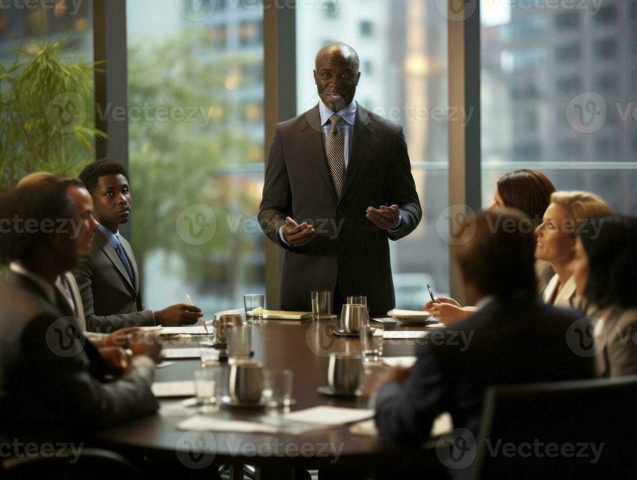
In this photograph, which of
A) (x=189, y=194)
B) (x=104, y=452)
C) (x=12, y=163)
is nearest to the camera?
(x=104, y=452)

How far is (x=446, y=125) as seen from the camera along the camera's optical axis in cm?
484

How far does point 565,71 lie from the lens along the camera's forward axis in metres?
4.86

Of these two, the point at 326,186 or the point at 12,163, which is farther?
the point at 12,163

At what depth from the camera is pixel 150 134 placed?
526 cm

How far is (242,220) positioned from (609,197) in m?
2.61

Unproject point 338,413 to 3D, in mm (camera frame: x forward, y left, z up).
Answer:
(1607, -46, -396)

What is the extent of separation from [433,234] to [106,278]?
2.62 metres

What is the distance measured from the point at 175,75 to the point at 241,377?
4.05 metres

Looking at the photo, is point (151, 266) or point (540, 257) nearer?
point (540, 257)

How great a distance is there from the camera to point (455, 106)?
15.1ft

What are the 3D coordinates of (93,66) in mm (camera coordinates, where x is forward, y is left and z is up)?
(4625, 1477, 1138)

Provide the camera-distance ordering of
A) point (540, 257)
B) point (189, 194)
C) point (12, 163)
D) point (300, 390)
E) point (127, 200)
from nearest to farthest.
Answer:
point (300, 390), point (540, 257), point (127, 200), point (12, 163), point (189, 194)

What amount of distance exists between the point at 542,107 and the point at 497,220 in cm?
358

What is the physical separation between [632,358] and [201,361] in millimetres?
1223

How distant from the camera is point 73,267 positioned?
69.4 inches

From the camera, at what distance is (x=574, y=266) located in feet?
7.77

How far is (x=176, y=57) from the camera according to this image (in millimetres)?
5297

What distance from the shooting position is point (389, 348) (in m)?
2.44

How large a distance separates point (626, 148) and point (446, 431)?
402 centimetres

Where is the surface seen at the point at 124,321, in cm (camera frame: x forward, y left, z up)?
(282, 78, -32)

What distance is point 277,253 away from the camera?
4.80 metres

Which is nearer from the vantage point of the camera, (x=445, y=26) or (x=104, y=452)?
(x=104, y=452)
